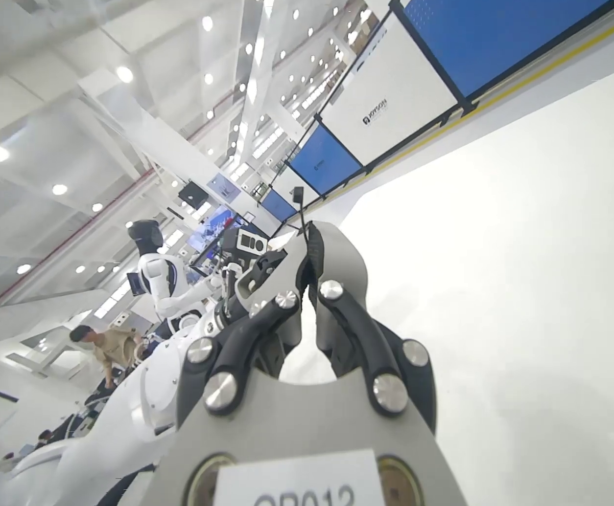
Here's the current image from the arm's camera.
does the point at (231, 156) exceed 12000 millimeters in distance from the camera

No

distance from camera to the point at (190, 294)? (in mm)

1388 millimeters

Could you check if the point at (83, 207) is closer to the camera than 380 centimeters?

No

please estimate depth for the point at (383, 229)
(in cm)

46.5 centimeters

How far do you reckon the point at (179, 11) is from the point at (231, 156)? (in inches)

131.4 inches

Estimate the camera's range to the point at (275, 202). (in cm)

522.2 centimeters

